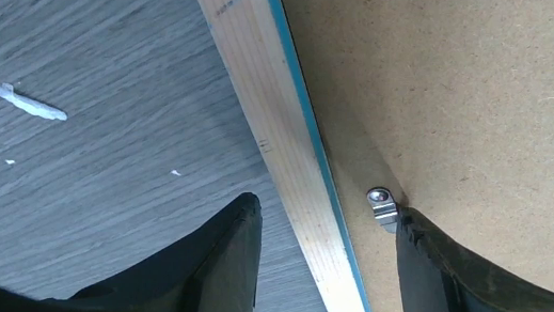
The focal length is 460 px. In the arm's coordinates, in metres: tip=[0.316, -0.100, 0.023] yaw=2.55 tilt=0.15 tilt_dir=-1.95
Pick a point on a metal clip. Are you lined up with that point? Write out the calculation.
Metal clip: at (383, 205)
Spot straight below the gripper: (328, 210)
Gap right in the picture ≈ 0.018 m
Gap up in the picture ≈ -0.007 m
Picture right, in the arm's axes = (cos(yaw), sin(yaw)) = (cos(2.55), sin(2.55)) = (-0.830, 0.558)
Picture up, in the arm's axes = (-sin(yaw), cos(yaw)) = (-0.558, -0.830)
Move = gap right × picture right + gap up × picture up = 0.018 × (-0.830, 0.558) + (-0.007) × (-0.558, -0.830) = (-0.011, 0.016) m
Goal = tip + move = (0.316, -0.100) + (-0.011, 0.016) = (0.305, -0.084) m
Distance to move = √((-0.011)² + 0.016²) = 0.019 m
Lined up (within 0.02 m)? 0.019 < 0.02, so yes
